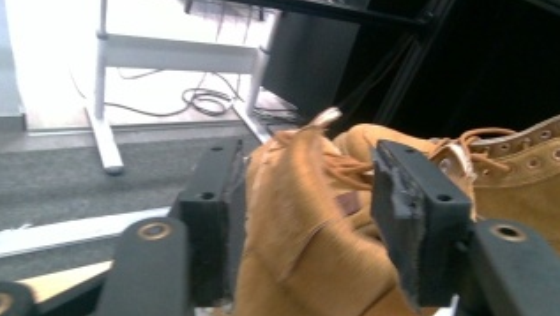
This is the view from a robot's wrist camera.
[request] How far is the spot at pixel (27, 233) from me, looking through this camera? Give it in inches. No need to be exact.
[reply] I'd estimate 45 in.
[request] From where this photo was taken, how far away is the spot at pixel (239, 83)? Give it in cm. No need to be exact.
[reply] The camera is 234 cm from the spot at pixel (239, 83).
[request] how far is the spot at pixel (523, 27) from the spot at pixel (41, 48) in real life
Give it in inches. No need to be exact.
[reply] The distance is about 84 in.
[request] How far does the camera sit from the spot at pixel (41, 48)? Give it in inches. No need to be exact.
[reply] Its depth is about 78 in.
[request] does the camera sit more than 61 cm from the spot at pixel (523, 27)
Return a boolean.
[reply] True
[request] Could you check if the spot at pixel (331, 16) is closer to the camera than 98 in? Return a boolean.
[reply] True
